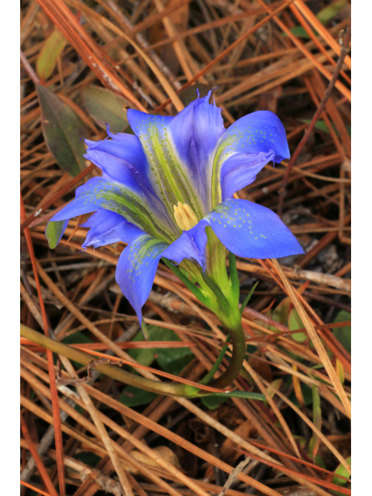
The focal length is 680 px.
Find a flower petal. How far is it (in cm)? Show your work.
Location: (118, 205)
Opposite edges: (75, 194), (173, 225)
Apparent span = sqrt((173 - 75)^2 + (225 - 194)^2) = 103 px
True span ≈ 2.2 cm
Depth = focal length * true span / apparent span = 680 * 2.2 / 103 = 14.5 cm
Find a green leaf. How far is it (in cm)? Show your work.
Location: (62, 131)
Opposite edges: (42, 84), (78, 173)
Apparent span = sqrt((78 - 42)^2 + (173 - 84)^2) = 96 px
True span ≈ 2.7 cm
Depth = focal length * true span / apparent span = 680 * 2.7 / 96 = 19.1 cm
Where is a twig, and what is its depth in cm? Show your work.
Location: (316, 116)
Opposite edges: (277, 214), (350, 18)
Apparent span = sqrt((350 - 277)^2 + (214 - 18)^2) = 209 px
True span ≈ 5.5 cm
Depth = focal length * true span / apparent span = 680 * 5.5 / 209 = 17.9 cm
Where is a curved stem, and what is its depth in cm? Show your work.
Location: (234, 359)
Opposite edges: (222, 388), (240, 322)
Apparent span = sqrt((240 - 222)^2 + (388 - 322)^2) = 68 px
True span ≈ 1.5 cm
Depth = focal length * true span / apparent span = 680 * 1.5 / 68 = 15.0 cm
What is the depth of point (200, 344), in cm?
18.3
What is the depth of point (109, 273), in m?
0.202
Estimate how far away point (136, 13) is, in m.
0.241
